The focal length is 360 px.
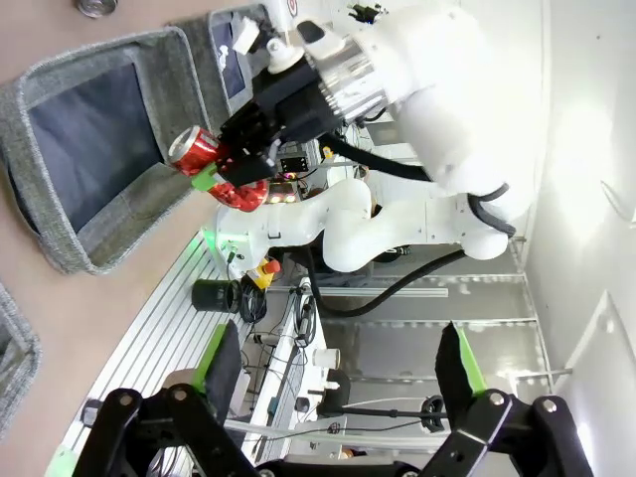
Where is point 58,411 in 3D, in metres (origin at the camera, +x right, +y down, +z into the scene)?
(-0.302, 0.194, 0.302)

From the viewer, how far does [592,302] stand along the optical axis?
6.953ft

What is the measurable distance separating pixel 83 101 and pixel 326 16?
237.0 cm

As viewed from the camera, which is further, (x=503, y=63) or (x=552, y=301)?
(x=552, y=301)

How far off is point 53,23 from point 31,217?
23.0 cm

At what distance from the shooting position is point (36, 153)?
8.99 inches

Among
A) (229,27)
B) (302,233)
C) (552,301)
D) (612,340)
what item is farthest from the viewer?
(552,301)

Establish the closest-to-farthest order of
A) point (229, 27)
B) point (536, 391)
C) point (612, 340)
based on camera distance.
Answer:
point (229, 27) < point (612, 340) < point (536, 391)

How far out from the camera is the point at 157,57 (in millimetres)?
435

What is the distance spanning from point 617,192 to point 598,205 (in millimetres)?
287

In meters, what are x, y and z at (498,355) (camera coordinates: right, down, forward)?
(1.623, 1.031, 2.933)

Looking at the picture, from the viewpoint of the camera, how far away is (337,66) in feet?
1.023

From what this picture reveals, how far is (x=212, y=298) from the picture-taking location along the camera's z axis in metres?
0.832

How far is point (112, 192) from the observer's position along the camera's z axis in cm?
41.2

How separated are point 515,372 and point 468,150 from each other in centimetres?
315.9

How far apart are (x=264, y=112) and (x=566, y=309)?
10.375 ft

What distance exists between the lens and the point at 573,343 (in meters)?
2.378

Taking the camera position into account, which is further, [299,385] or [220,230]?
[299,385]

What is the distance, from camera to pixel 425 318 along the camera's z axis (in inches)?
130.13

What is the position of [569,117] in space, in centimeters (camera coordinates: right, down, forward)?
(201.6, -101.3, 231.5)

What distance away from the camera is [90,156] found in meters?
0.369

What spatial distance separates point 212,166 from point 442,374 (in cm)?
32.6

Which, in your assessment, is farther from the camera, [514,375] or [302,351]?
[514,375]
